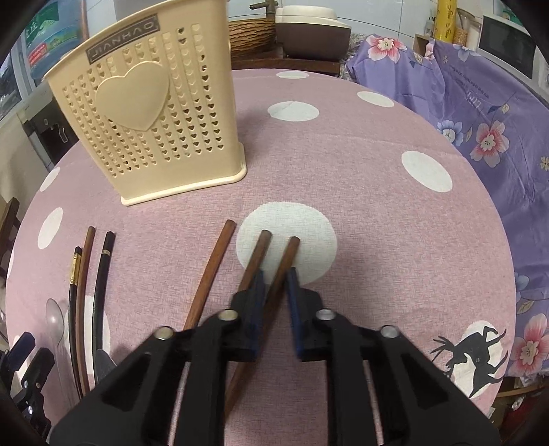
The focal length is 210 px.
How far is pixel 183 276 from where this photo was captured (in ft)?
0.43

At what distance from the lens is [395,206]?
162mm

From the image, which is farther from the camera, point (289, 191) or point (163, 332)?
point (289, 191)

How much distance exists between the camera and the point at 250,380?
0.308ft

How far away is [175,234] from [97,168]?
0.701 ft

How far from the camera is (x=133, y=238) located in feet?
0.49

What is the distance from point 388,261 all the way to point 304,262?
0.06 m

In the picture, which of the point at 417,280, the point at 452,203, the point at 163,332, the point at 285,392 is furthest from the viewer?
the point at 452,203

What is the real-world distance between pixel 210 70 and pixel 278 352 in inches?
6.73

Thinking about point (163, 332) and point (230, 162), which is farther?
point (230, 162)

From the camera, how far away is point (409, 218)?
154mm

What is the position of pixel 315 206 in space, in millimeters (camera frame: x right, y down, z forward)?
(32, -12, 164)

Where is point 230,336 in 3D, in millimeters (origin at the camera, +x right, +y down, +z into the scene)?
(-16, 41, 67)

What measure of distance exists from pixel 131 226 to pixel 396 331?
0.20 meters

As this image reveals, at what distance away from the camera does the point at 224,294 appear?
12.5 centimetres

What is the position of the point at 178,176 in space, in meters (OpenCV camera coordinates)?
(-0.083, -0.038, 0.165)

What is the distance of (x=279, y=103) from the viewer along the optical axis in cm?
27.8

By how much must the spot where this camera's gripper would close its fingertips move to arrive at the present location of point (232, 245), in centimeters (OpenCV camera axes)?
(-3.1, -1.9, 1.6)

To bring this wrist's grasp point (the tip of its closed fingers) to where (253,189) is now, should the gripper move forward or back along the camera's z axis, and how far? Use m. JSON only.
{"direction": "forward", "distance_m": 0.047}

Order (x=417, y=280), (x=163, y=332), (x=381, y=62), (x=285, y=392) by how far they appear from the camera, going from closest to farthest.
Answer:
(x=163, y=332) < (x=285, y=392) < (x=417, y=280) < (x=381, y=62)

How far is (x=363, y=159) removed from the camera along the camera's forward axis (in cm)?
19.7

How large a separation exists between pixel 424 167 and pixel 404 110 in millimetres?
170

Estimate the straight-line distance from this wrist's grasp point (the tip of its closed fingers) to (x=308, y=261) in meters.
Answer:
0.02

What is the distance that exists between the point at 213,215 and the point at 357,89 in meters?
0.37

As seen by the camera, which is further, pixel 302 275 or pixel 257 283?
pixel 302 275

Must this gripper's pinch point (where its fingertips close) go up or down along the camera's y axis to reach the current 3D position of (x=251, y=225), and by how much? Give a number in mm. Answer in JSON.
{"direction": "up", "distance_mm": 33}

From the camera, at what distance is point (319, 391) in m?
0.09
